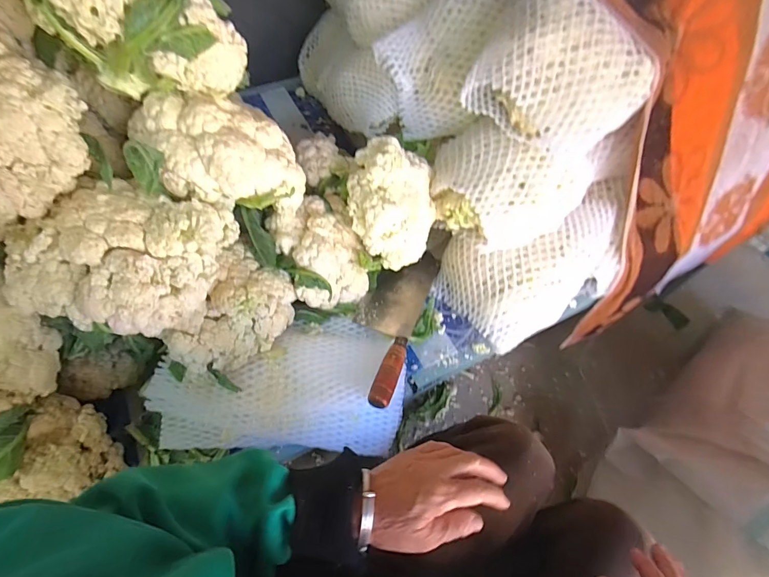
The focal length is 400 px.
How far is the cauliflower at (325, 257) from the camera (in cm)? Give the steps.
Endpoints: (307, 195), (353, 303)
Actual span: about 16.1 cm
Apparent span = sqrt((353 - 307)^2 + (303 - 195)^2) = 117 px
Depth = focal length * actual span / apparent span = 400 * 16.1 / 117 = 55.0 cm
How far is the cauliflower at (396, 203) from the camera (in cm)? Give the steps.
Endpoints: (382, 135), (398, 270)
Actual span: about 18.5 cm
Apparent span = sqrt((398 - 382)^2 + (270 - 135)^2) = 136 px
Depth = focal length * actual span / apparent span = 400 * 18.5 / 136 = 54.4 cm
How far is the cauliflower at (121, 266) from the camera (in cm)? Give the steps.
Endpoints: (5, 240), (237, 240)
Actual span: about 24.6 cm
Apparent span = 237 - 5 = 232 px
Depth = focal length * actual span / apparent span = 400 * 24.6 / 232 = 42.4 cm
